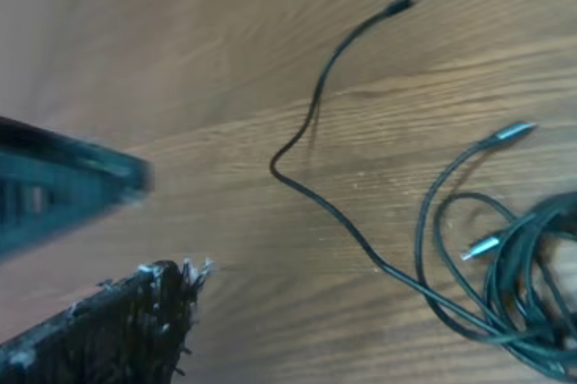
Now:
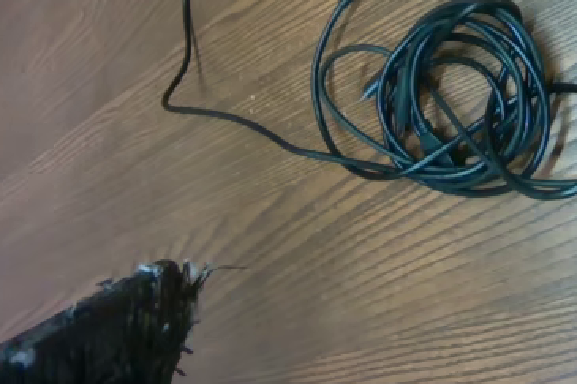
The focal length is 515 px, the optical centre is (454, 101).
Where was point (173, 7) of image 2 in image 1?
[312, 64]
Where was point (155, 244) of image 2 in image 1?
[212, 275]
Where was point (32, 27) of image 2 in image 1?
[172, 33]
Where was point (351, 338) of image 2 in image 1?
out of view
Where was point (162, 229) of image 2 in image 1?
[224, 264]
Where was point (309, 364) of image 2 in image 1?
out of view
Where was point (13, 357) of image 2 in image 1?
on the gripper
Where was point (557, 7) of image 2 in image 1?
out of view
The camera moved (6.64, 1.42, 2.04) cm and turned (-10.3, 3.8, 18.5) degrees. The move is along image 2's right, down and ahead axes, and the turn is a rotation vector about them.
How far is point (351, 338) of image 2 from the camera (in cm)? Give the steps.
In image 1: out of view, so can't triangulate
Estimated depth ≈ 34.0 cm
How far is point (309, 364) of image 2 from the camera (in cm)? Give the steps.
In image 1: out of view, so can't triangulate
Estimated depth ≈ 35.8 cm
